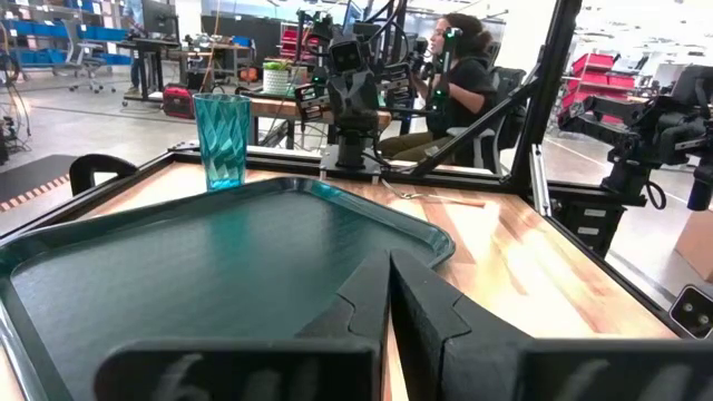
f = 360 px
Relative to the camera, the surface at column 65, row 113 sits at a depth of 4220 mm.
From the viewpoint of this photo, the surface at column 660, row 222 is 3232 mm away.
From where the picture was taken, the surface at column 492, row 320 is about 64 mm away.
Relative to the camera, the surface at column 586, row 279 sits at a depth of 465 mm.
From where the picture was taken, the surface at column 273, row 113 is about 1649 mm away.
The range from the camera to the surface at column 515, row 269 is 472 mm.
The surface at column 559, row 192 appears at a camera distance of 768 mm.
